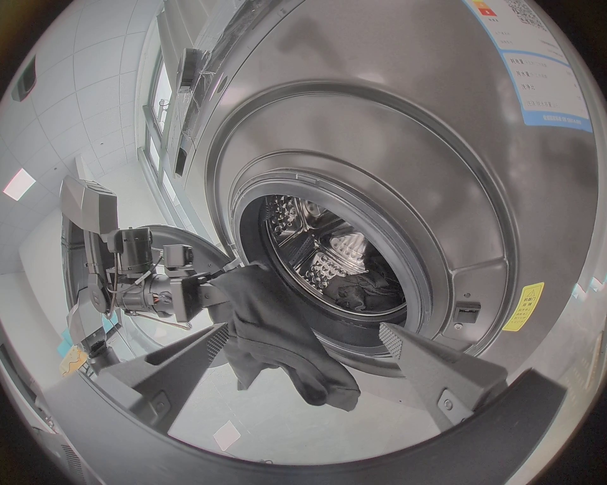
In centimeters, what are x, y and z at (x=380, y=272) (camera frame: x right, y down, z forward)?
(18.4, 7.2, 37.0)

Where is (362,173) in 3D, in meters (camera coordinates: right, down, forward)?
(0.039, -0.046, 0.102)

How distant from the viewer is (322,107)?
86 mm

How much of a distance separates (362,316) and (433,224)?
10.75 inches

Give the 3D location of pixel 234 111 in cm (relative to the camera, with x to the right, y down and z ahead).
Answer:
(-6.6, -12.4, 12.2)

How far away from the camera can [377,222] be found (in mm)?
110

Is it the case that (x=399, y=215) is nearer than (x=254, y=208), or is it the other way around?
(x=399, y=215)

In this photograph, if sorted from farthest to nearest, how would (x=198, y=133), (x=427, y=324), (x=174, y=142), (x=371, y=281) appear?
(x=371, y=281) > (x=174, y=142) > (x=198, y=133) > (x=427, y=324)

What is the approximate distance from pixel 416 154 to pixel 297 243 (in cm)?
46.4

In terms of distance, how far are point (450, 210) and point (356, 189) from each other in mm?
63

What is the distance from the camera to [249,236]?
0.952 feet

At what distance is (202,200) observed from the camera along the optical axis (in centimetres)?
29.3

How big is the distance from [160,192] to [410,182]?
4077mm

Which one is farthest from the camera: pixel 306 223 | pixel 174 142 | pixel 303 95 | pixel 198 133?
pixel 306 223

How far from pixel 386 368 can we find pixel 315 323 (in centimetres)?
16.9

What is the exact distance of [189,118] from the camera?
15.6cm

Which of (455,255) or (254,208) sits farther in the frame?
(254,208)

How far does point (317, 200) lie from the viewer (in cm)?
13.1

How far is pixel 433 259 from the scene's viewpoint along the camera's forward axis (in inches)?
3.95

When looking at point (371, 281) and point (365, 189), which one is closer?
point (365, 189)

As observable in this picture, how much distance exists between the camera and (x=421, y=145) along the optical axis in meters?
0.067

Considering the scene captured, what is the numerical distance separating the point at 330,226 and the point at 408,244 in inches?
17.04

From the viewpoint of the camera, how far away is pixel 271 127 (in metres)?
0.117
